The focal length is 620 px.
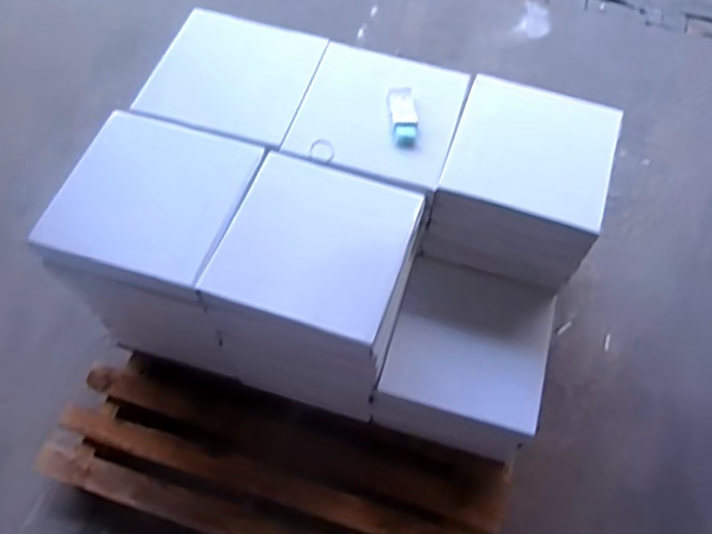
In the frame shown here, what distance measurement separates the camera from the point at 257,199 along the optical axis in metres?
1.177

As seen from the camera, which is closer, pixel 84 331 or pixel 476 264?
pixel 476 264

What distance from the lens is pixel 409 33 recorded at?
222.9 cm

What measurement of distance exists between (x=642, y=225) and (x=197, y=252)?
1355 millimetres

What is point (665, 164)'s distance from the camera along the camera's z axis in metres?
1.952

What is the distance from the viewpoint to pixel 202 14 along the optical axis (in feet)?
4.532

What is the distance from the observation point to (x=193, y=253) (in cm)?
110.1

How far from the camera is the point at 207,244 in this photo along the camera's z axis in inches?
43.97

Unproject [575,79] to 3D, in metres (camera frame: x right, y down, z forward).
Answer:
(0.799, -0.685, 2.170)

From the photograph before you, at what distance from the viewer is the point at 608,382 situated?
1575 millimetres

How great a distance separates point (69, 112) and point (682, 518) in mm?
2103

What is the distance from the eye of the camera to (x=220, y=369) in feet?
4.647

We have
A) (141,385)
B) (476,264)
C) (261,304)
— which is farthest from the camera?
(141,385)

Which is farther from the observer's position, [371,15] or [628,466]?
[371,15]

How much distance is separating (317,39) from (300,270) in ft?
1.850

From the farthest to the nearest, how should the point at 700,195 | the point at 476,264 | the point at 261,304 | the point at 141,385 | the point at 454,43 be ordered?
the point at 454,43 → the point at 700,195 → the point at 141,385 → the point at 476,264 → the point at 261,304

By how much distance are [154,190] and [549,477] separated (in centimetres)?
111.4

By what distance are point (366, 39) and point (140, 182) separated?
129.9cm

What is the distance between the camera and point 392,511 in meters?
1.396

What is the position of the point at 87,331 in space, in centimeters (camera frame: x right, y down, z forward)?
(-68.6, 16.4, 163.9)

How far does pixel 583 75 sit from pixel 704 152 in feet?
1.657

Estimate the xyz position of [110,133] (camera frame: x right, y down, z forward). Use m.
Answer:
(-0.481, -0.264, 1.235)

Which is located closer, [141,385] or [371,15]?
[141,385]
